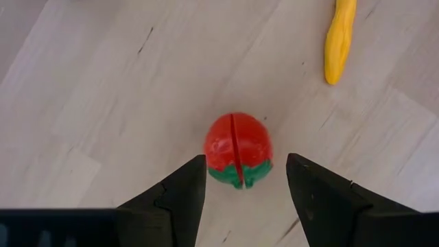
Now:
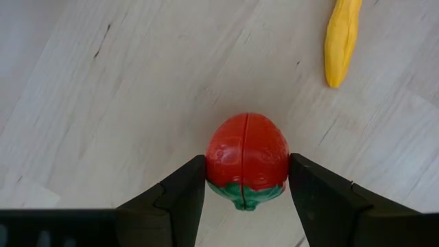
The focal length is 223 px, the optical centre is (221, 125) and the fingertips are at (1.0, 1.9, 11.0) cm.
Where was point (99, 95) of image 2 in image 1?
[138, 84]
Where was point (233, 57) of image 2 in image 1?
[249, 57]
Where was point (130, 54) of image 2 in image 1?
[166, 51]
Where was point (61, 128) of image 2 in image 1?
[105, 112]
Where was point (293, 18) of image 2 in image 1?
[300, 27]
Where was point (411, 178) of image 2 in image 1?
[398, 164]
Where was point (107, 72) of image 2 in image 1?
[147, 65]
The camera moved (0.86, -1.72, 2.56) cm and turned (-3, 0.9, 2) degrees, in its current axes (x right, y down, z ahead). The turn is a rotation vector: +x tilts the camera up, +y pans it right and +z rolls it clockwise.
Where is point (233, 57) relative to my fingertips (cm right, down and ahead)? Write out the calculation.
Match in image 1: (249, 57)
Lens distortion: small
Corrected for the turn = (249, 57) rotated by (3, -0.9, -2) degrees = (243, 43)
Parallax in y = 43 - 57 = -14 px
Pixels from centre = 43 - 125 = -82 px
Depth = (focal length * move down - pixels from centre * move ahead) / parallax = (223 * (-1.72) - (-82) * 2.56) / (-14) = (-383.56 - (-209.92)) / (-14) = -173.64 / (-14) = 12.4 cm
Right of the camera = (x - centre x) * depth / focal length = (233 - 221) * 12.4 / 223 = 0.7 cm
Down from the camera = (y - centre y) * depth / focal length = (57 - 125) * 12.4 / 223 = -3.8 cm
Offset = (right, down, depth) - fingertips = (0.7, -3.8, 12.4) - (1.0, 1.9, 11.0) = (-0.3, -5.7, 1.4) cm
Between the fingers? no
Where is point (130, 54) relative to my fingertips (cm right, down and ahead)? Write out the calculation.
Match in image 1: (166, 51)
Lens distortion: small
Corrected for the turn = (166, 51) rotated by (3, -0.9, -2) degrees = (158, 40)
Parallax in x = 158 - 130 = 28 px
Pixels from centre = 158 - 221 = -63 px
Depth = (focal length * move right - pixels from centre * move ahead) / parallax = (223 * 0.86 - (-63) * 2.56) / 28 = (191.78 - (-161.28)) / 28 = 353.06 / 28 = 12.6 cm
Right of the camera = (x - centre x) * depth / focal length = (130 - 221) * 12.6 / 223 = -5.1 cm
Down from the camera = (y - centre y) * depth / focal length = (54 - 125) * 12.6 / 223 = -4.0 cm
Offset = (right, down, depth) - fingertips = (-5.1, -4.0, 12.6) - (1.0, 1.9, 11.0) = (-6.1, -5.9, 1.6) cm
Between the fingers? no
